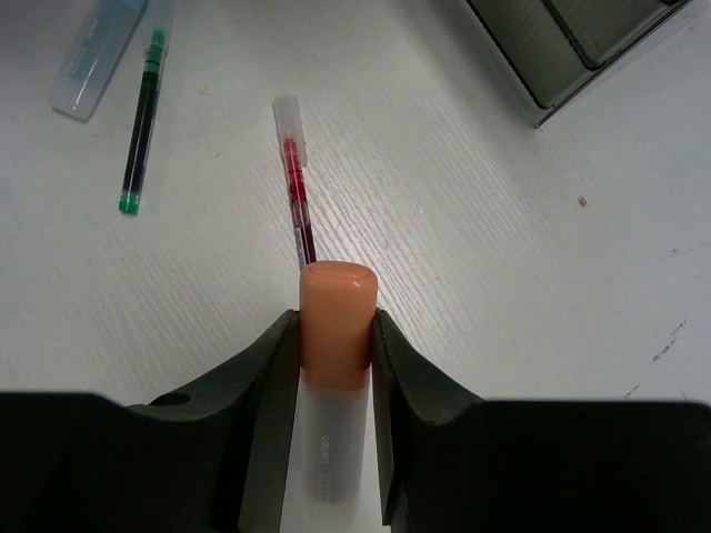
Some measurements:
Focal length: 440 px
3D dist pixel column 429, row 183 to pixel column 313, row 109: 8.7 centimeters.
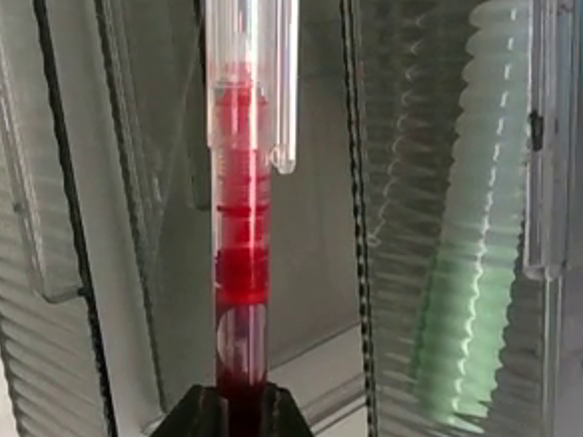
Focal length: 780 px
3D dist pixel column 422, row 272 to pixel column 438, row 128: 3.4 centimeters.
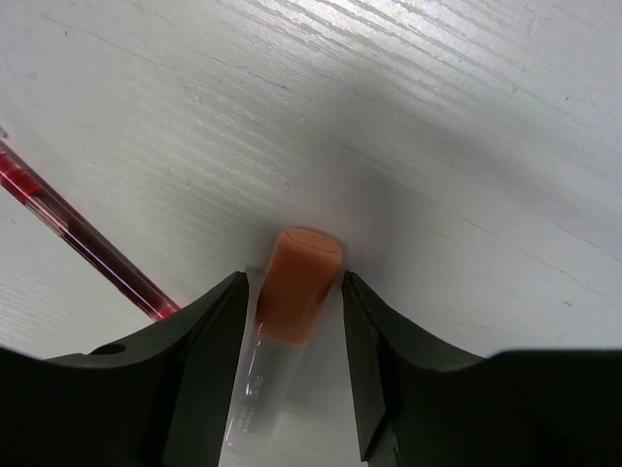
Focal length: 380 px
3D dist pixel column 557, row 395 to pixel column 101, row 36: 15.2 centimeters.
